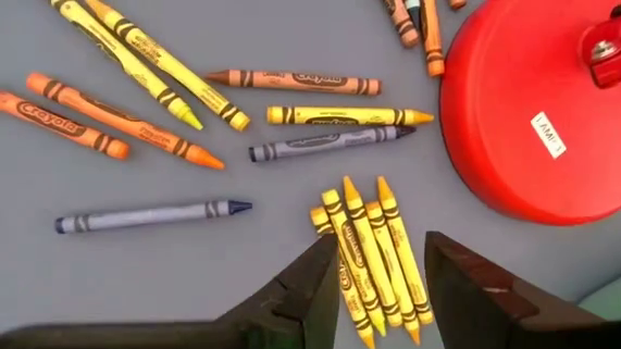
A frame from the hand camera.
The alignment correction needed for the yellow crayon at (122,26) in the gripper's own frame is 5 in to the left and 3 in up.
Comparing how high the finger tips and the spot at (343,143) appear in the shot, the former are lower.
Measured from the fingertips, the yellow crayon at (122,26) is 6 in away.
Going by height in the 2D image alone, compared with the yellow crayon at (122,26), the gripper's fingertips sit lower.
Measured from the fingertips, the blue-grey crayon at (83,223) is 6 in away.
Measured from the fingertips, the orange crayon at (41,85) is 7 in away.
